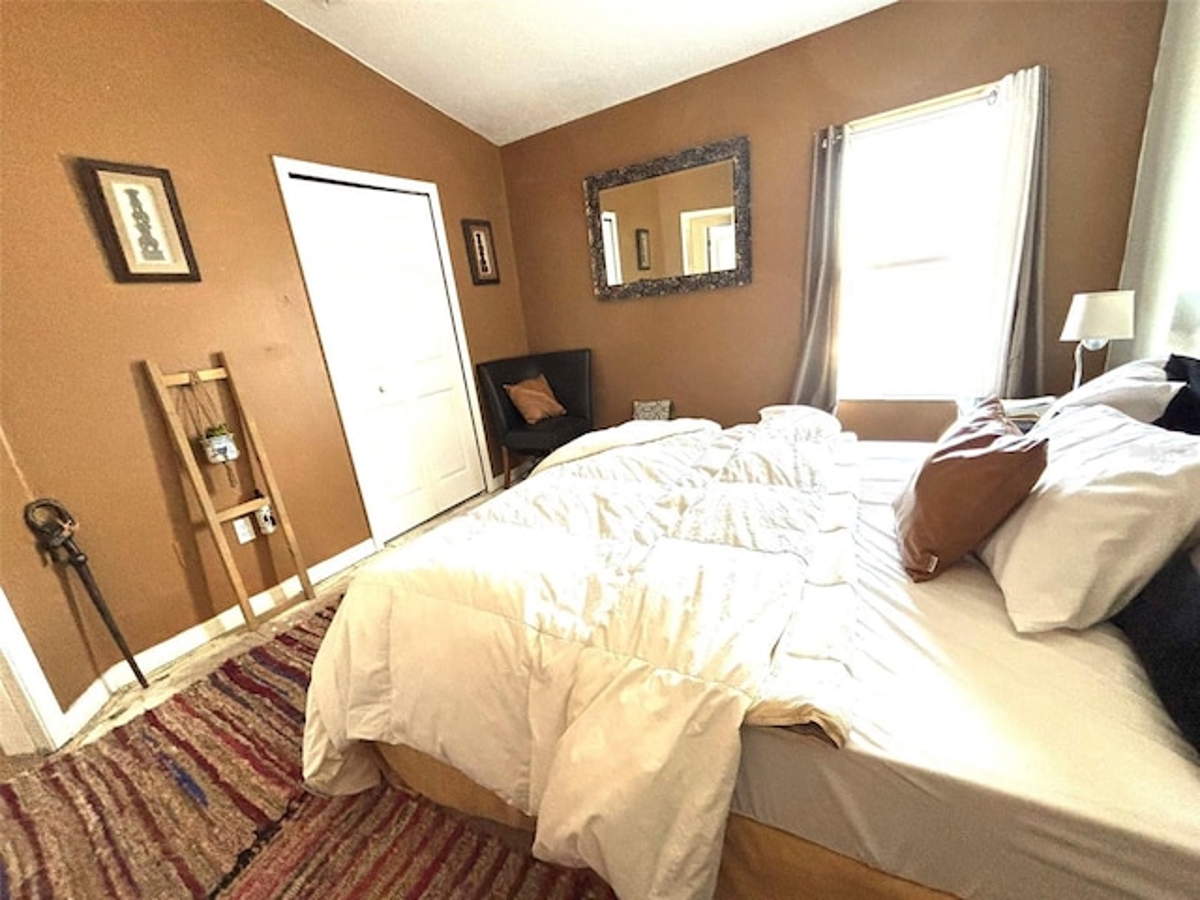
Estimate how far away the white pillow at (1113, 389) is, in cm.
129.9
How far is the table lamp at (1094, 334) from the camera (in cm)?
181.0
